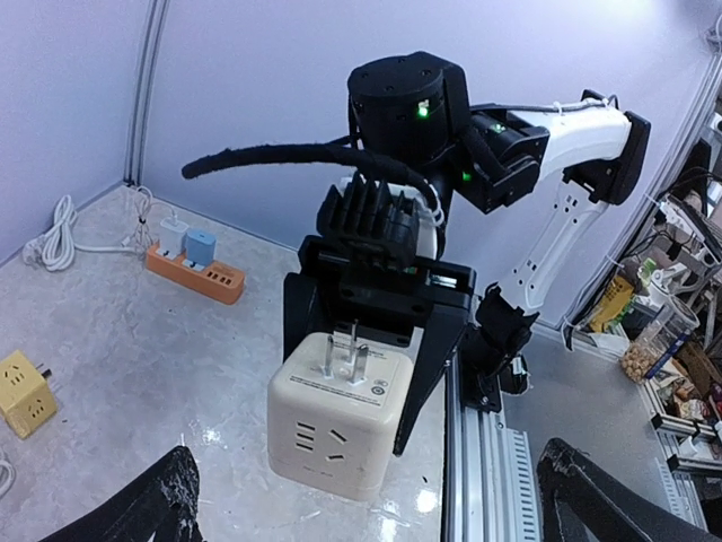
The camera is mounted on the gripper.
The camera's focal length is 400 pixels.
The estimated depth of the white power strip at (334, 414) from the camera is 14.6 centimeters.
For the fingers to line up with the white power strip at (334, 414), the hand should shift 1.2 centimeters to the left.
